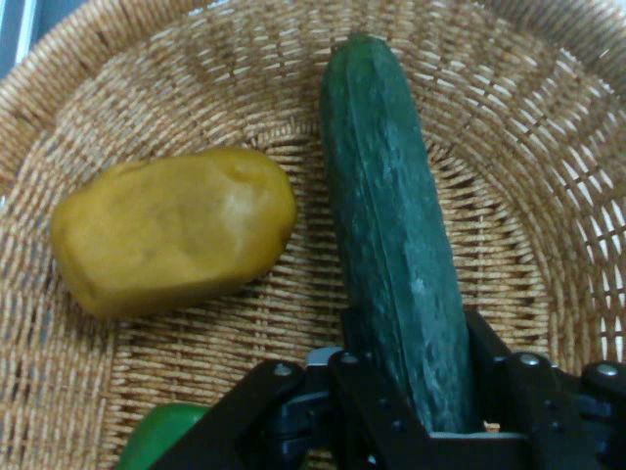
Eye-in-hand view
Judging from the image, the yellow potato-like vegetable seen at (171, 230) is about nine centimetres long.
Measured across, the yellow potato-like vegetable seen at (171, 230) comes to five centimetres.
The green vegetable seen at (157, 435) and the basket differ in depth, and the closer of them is the green vegetable.
